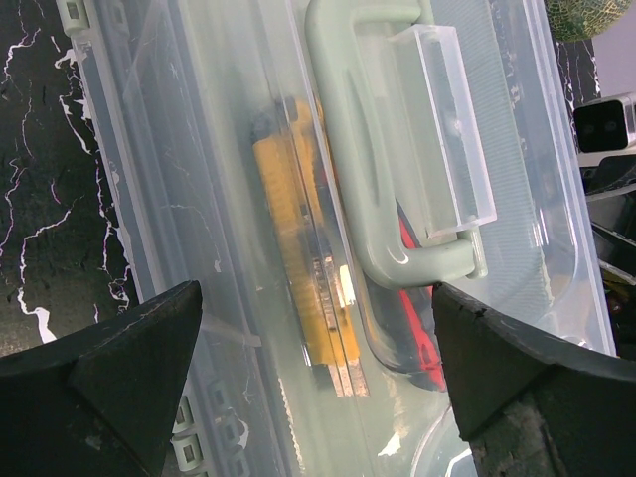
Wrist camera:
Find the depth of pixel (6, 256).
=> 250mm
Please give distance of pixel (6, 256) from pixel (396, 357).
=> 259mm
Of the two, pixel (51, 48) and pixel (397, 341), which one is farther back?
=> pixel (51, 48)
